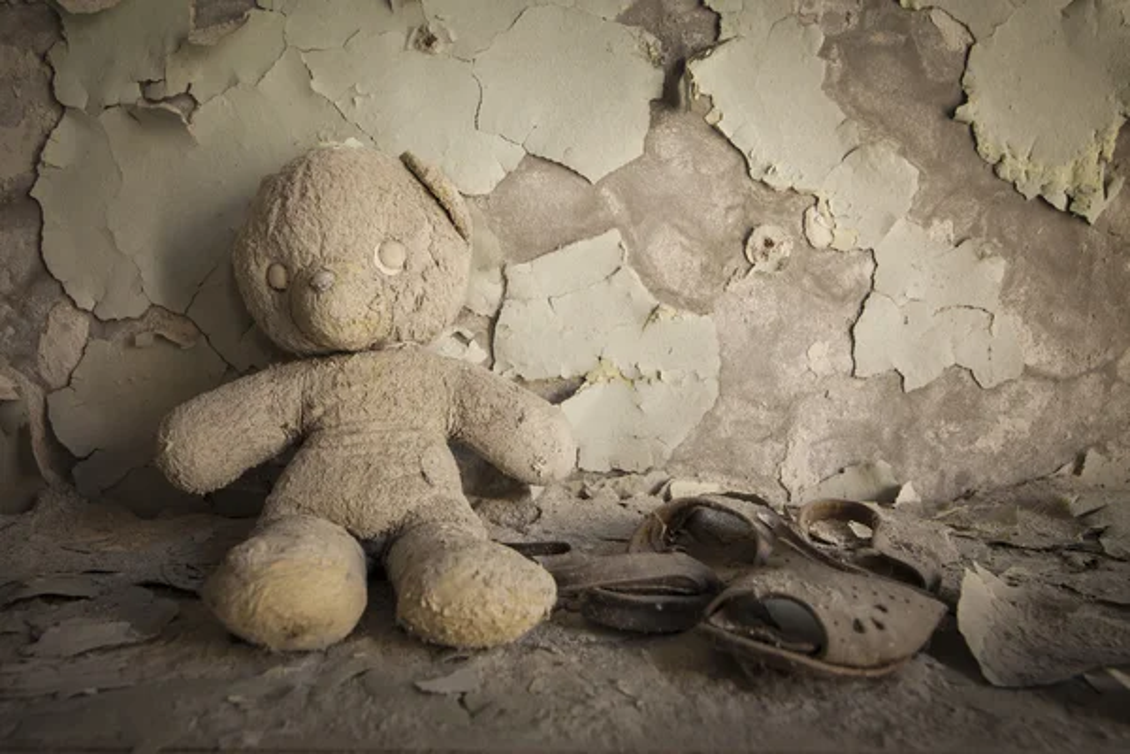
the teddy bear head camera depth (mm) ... 528
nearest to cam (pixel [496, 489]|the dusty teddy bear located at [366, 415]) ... dusty teddy bear located at [366, 415]
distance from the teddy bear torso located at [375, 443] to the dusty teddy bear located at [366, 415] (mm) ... 17
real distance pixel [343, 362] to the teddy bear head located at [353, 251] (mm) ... 63
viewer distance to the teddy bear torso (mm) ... 535
